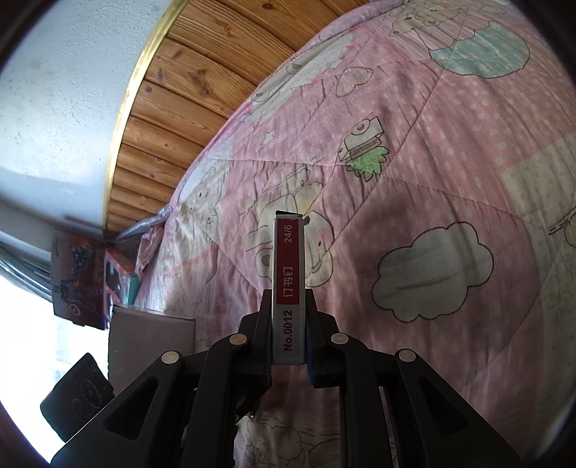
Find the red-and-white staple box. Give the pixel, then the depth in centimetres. (288, 259), 10.2 centimeters
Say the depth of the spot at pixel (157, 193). 56.1 centimeters.
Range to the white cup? This image doesn't seem to have a white cup in it.
